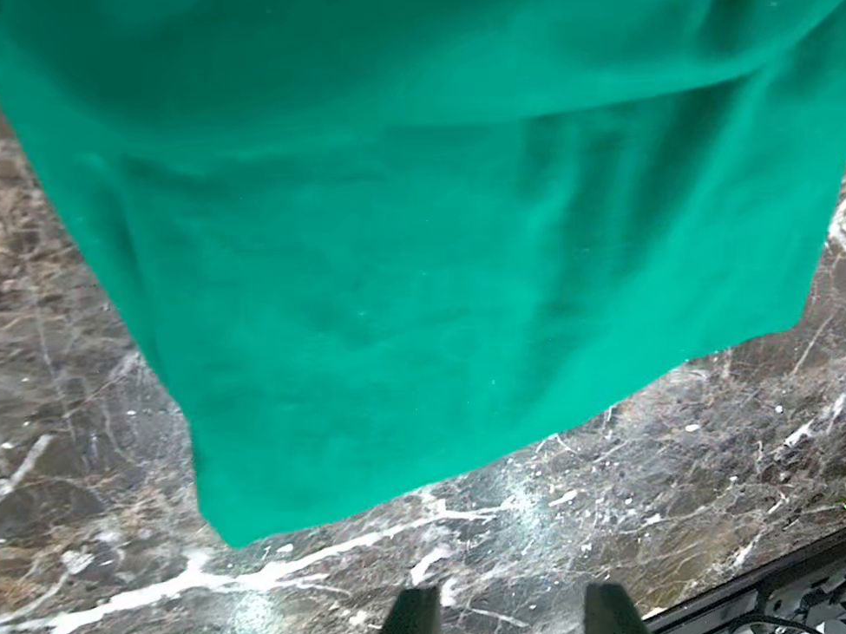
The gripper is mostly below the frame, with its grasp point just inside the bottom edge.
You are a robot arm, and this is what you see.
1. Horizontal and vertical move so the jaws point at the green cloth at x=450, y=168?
17 mm left and 41 mm up
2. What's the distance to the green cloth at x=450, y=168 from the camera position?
approx. 166 mm
